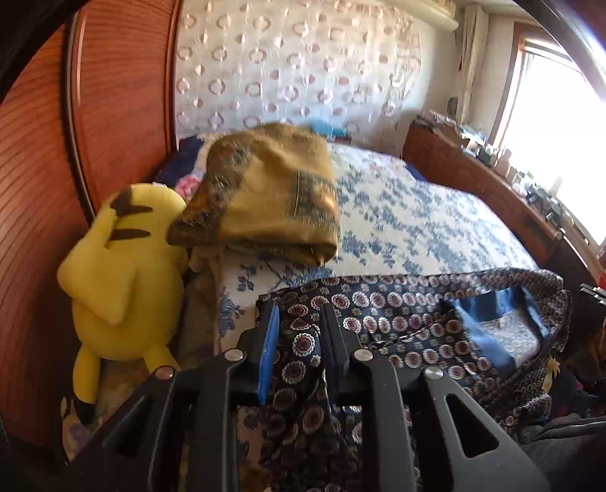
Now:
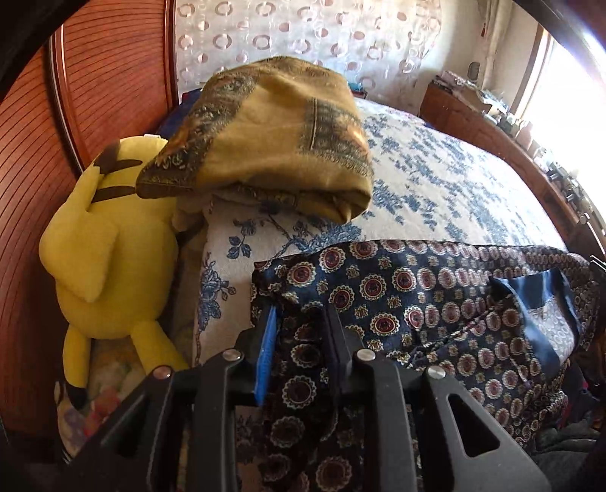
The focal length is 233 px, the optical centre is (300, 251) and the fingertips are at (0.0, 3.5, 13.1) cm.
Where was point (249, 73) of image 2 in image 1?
[247, 142]
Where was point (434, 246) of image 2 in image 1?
[384, 278]
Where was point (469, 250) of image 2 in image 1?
[418, 279]
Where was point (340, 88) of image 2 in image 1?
[319, 154]
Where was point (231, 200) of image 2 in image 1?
[237, 249]
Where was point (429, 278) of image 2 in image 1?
[380, 300]
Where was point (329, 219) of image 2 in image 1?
[308, 263]
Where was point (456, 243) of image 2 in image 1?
[406, 275]
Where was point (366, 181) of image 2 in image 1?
[333, 236]
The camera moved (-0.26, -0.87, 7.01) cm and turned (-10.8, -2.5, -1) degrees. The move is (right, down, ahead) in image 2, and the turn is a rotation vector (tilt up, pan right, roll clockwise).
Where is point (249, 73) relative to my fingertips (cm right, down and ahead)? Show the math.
Match in image 1: (247, 142)
Lens distortion: too large to triangulate
Estimated depth: about 20.8 cm
Right of the camera: about -6.0 cm
Down from the camera: about -20.9 cm
From the fingertips = (right, down, depth) - fingertips = (-6.0, -20.9, 20.8) - (0.0, 3.5, 13.1) = (-6.0, -24.4, 7.7) cm
Between the fingers? no
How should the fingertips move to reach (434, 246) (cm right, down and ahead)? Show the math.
Match in image 1: (384, 278)
Lens distortion: too large to triangulate
Estimated depth: about 15.1 cm
Right of the camera: about 9.9 cm
Down from the camera: about -0.4 cm
From the fingertips = (right, down, depth) - fingertips = (9.9, -0.4, 15.1) - (0.0, 3.5, 13.1) = (9.9, -3.9, 2.0) cm
Between the fingers? no
